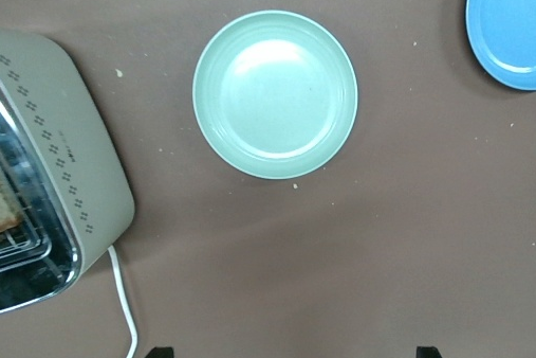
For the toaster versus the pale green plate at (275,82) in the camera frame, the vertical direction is down.
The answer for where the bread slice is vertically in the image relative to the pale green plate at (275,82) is down.
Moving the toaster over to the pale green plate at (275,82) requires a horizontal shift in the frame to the right.
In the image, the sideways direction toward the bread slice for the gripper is left.
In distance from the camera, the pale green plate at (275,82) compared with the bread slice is farther.
